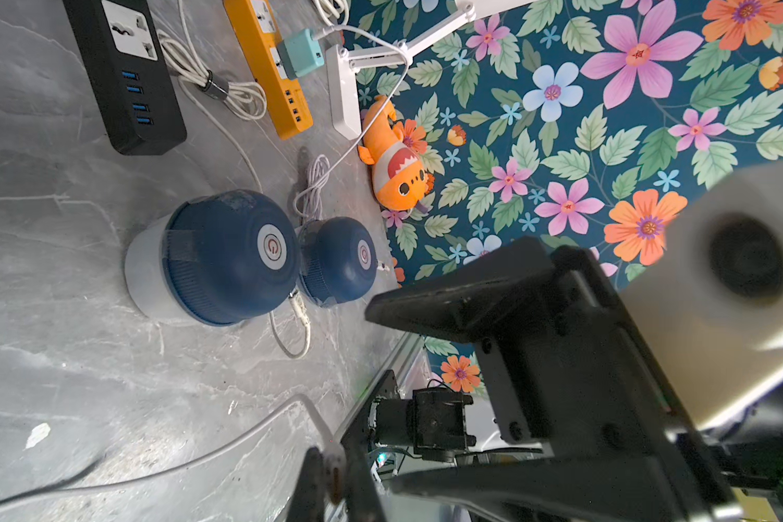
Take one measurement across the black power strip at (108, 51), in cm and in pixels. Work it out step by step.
Physical span ≈ 5.7 cm
Endpoints: (82, 60), (156, 35)
Apparent span = √((156 - 82)² + (60 - 35)²) = 78 px
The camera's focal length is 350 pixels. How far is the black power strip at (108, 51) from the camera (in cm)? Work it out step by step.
Distance = focal length × physical span / apparent span = 350 × 5.7 / 78 = 25.6 cm
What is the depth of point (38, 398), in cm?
20.9
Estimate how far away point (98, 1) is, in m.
0.246
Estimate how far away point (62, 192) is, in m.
0.237
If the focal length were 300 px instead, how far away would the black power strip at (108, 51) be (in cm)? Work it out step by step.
Distance = focal length × physical span / apparent span = 300 × 5.7 / 78 = 21.9 cm
